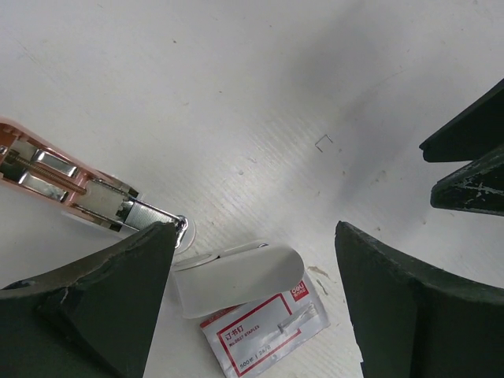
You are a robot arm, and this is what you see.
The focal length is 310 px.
My fingers vs the metal magazine located at (87, 197): how far apart, left to right?
a) right 79 mm
b) left 79 mm
b
Still short of the metal magazine located at (87, 197) after the jaws advance 20 mm straight ahead?
a) No
b) Yes
a
How far does the hand need to go straight ahead to be even with the single loose staple located at (324, 142)?
a) 178 mm
b) 85 mm
c) 58 mm
d) 123 mm
b
How far are the tips of the gripper jaws from the little red-and-white box located at (268, 327)?
a) 62 mm
b) 120 mm
a
